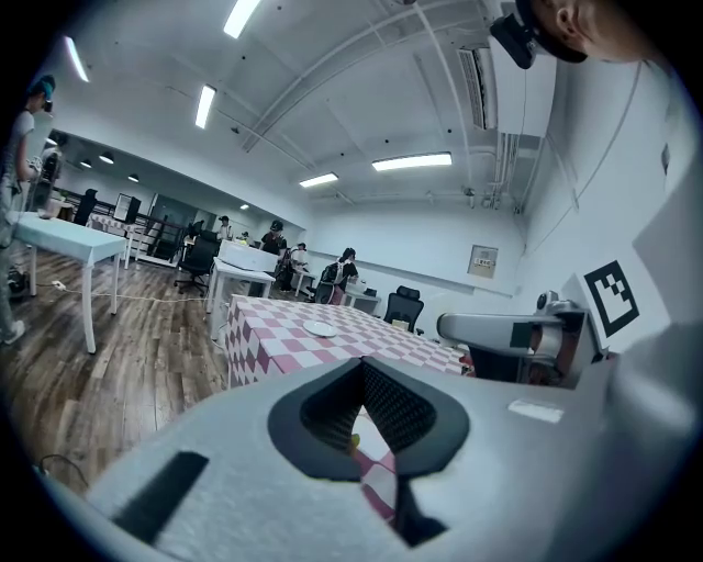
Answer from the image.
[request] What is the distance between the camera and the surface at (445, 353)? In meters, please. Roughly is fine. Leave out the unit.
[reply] 0.8
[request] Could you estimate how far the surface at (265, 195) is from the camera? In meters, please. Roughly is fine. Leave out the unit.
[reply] 4.0
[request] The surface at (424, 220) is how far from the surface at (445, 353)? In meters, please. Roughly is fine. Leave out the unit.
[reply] 3.1
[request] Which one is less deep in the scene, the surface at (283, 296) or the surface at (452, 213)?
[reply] surface at (452, 213)
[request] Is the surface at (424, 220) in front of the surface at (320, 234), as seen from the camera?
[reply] Yes
